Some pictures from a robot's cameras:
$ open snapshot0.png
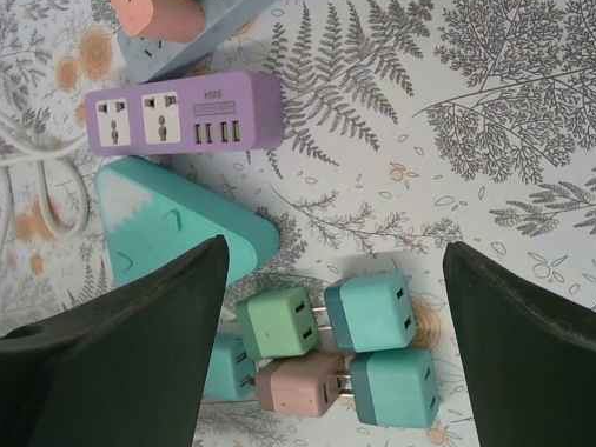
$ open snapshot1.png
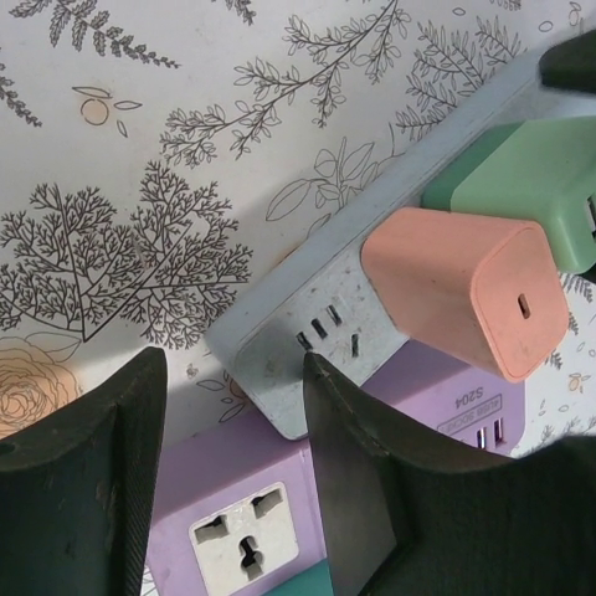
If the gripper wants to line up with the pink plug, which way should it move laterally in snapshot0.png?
Left.
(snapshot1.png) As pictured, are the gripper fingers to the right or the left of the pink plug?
Left.
